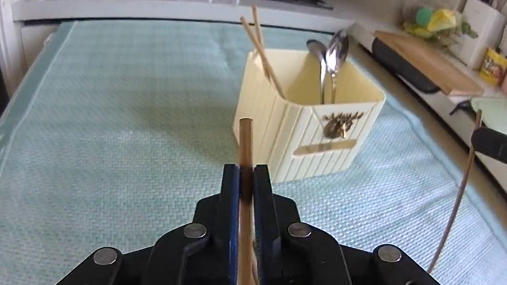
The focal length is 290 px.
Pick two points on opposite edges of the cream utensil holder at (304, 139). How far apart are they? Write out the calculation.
True span ≈ 17.5 cm
Edge pixels: (238, 105), (367, 135)
Span in the image = √((367 - 238)² + (135 - 105)²) = 132 px
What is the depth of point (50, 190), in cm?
27.5
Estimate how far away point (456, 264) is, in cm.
26.7
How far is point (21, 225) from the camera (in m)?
0.225
